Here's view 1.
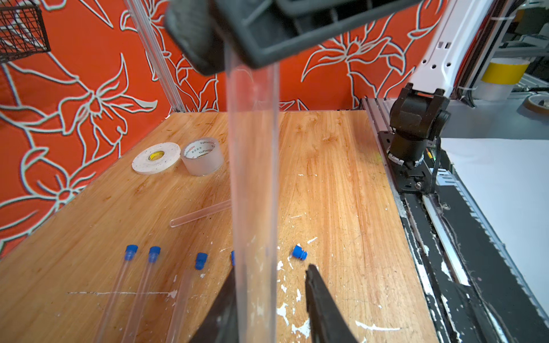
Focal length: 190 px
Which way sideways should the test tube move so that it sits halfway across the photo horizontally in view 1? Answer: right
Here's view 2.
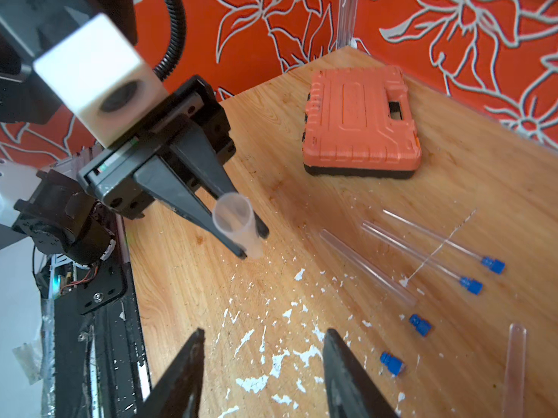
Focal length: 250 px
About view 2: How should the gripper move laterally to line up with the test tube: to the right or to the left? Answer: right
